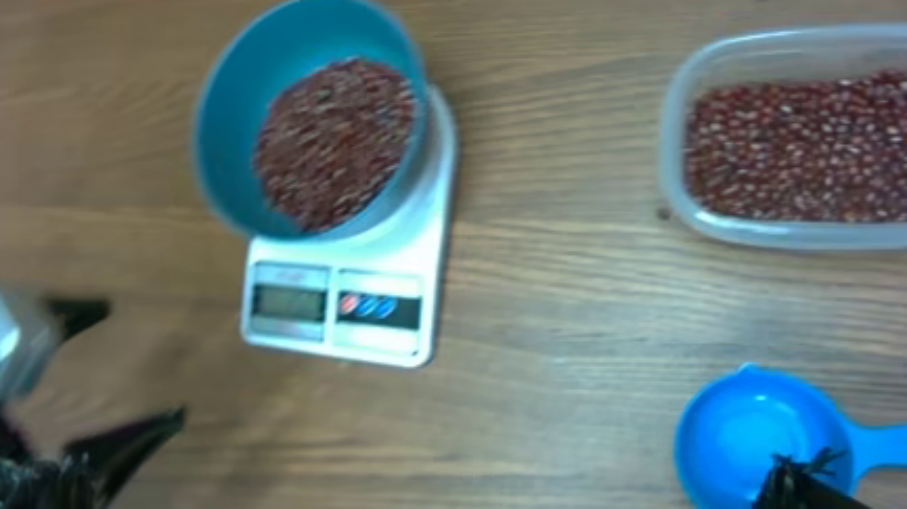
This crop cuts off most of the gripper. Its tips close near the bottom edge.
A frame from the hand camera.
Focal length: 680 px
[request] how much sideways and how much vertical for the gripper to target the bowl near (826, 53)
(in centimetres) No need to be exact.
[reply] 22 centimeters to the right and 2 centimeters up
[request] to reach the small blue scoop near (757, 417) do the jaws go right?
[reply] yes
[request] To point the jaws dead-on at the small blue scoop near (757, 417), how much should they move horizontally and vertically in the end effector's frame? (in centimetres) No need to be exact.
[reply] 19 centimeters to the right and 18 centimeters down
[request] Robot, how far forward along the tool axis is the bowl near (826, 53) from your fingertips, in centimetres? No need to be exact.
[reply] 31 centimeters
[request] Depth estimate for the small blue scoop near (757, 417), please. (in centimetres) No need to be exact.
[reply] 39 centimeters
